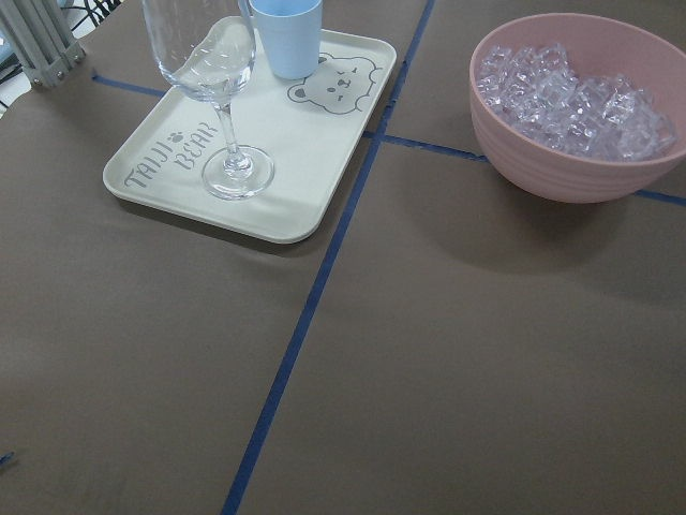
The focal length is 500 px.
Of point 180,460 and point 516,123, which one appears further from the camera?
point 516,123

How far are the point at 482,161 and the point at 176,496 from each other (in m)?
0.397

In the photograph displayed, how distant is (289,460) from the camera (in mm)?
345

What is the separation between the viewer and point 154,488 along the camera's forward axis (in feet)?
1.105

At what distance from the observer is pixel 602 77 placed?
1.580 feet

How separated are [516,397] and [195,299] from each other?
0.264 m

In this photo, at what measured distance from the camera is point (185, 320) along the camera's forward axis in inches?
16.01

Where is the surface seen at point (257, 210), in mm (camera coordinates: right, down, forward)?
(-80, -46, 466)

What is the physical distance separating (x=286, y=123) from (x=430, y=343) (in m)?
0.283

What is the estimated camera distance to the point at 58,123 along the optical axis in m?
0.540

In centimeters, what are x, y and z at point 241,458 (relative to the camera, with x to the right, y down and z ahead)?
(-7.1, 13.8, 34.6)

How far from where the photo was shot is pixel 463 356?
385 mm

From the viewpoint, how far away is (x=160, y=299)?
41.7 cm

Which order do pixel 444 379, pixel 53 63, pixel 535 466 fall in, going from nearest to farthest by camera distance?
pixel 535 466 < pixel 444 379 < pixel 53 63

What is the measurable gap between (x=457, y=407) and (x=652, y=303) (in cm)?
19.0

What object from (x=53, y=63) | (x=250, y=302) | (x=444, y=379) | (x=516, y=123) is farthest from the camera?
(x=53, y=63)

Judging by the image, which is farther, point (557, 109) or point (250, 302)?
point (557, 109)

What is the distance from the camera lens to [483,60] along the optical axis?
1.494 ft

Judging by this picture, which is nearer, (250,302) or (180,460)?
(180,460)

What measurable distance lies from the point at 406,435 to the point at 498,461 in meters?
0.065

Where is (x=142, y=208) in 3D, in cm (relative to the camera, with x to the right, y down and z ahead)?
(-19.1, -4.9, 47.3)

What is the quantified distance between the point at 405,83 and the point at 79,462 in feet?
1.580

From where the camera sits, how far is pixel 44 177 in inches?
19.54
